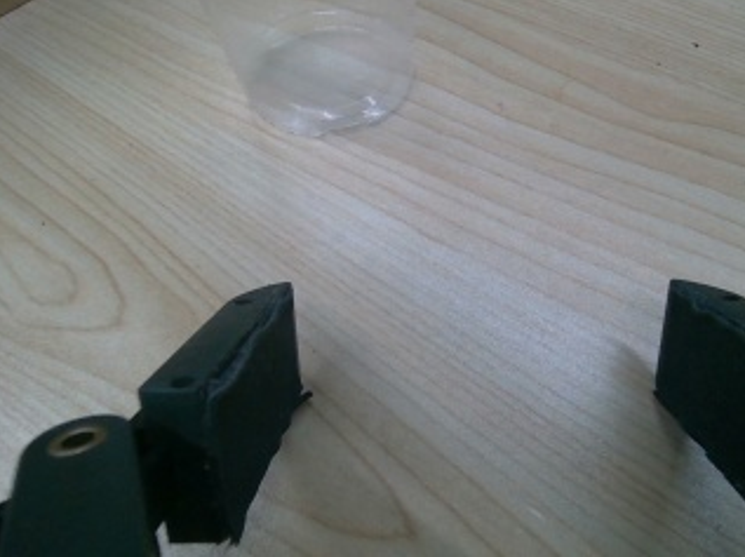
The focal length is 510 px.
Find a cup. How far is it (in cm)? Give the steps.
Pixel: (316, 45)
Opposite edges: (231, 64), (410, 64)
Apparent size = 410 - 231 = 179 px
True size: about 5.1 cm
Depth = focal length * true size / apparent size = 510 * 5.1 / 179 = 14.5 cm
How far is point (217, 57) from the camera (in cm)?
15.4
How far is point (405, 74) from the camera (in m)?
0.146
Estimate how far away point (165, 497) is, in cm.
5.9
